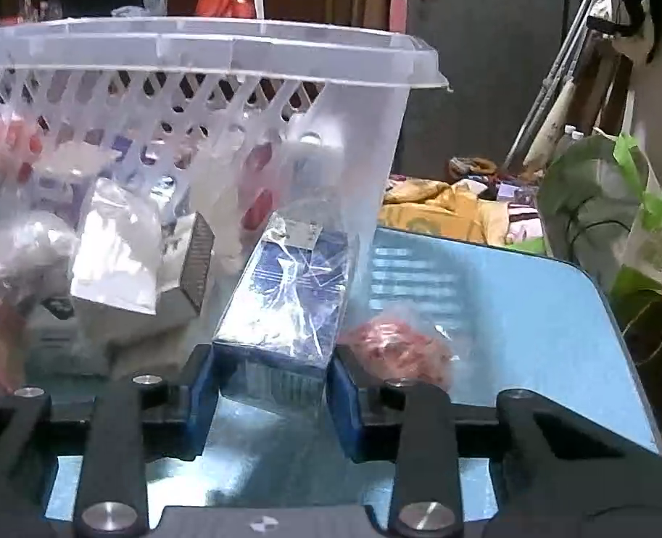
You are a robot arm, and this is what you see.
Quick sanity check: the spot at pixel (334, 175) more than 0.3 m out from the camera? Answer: No.
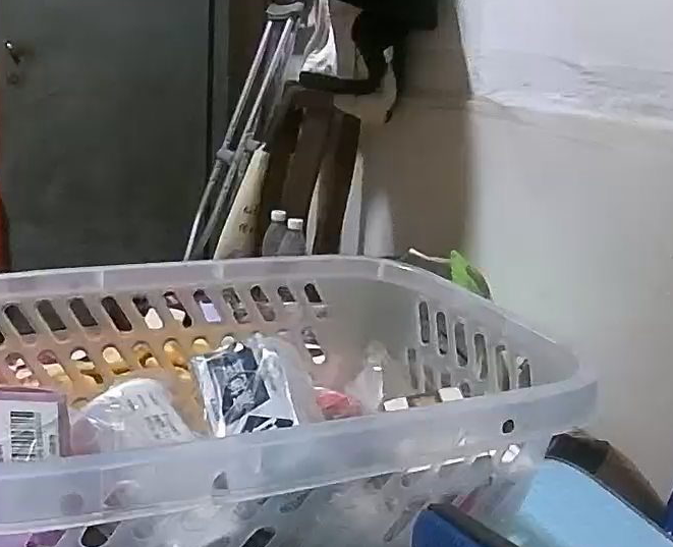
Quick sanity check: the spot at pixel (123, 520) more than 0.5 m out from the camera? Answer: No.
